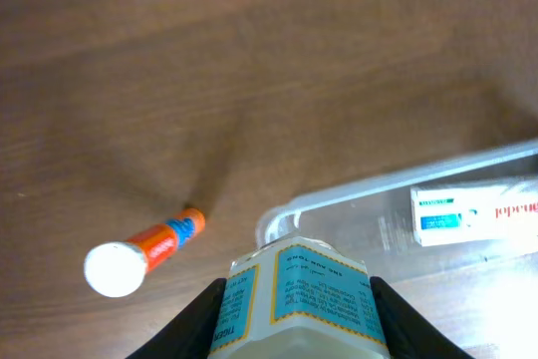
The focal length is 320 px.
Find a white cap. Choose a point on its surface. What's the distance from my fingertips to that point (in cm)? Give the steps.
Where the fingertips would meet: at (298, 295), depth ≈ 9.5 cm
White cap: at (116, 259), depth ≈ 19.5 cm
Forward = object depth − fingertip depth = 19.5 − 9.5 = 10.0 cm
Right of the fingertips ≈ -11.2 cm
Down from the fingertips ≈ 1.4 cm
Distance = √(forward² + right² + down²) = √(10.0² + (-11.2)² + 1.4²) = 15.1 cm
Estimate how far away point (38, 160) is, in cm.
33.3
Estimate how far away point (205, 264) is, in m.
0.337
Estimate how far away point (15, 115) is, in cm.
32.9
